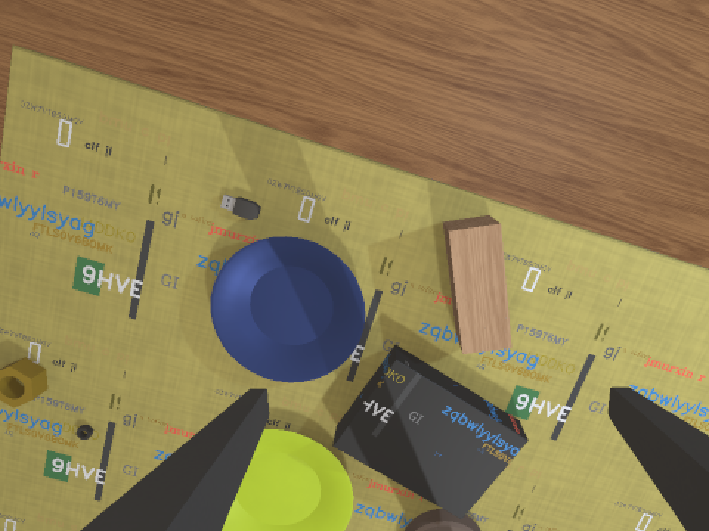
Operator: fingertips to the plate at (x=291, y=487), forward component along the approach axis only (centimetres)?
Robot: ~30.9 centimetres
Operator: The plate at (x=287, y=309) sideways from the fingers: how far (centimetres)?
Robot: left 11.6 centimetres
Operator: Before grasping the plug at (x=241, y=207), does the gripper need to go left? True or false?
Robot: true
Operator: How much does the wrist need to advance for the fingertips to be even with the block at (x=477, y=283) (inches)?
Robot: ~10.3 inches
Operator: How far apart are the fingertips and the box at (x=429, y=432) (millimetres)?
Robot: ~336 millimetres
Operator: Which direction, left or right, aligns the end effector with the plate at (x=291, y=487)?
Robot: left
